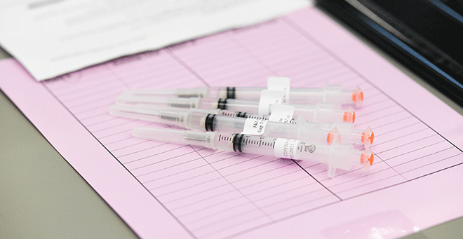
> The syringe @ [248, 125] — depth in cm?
38.9
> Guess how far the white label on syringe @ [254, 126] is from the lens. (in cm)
38.8
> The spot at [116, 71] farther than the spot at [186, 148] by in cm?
6.1
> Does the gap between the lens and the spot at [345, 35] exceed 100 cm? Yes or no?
no
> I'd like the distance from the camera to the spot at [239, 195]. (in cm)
36.5
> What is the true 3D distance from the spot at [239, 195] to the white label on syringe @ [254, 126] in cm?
4.0
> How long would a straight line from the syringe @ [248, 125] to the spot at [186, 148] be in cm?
3.4
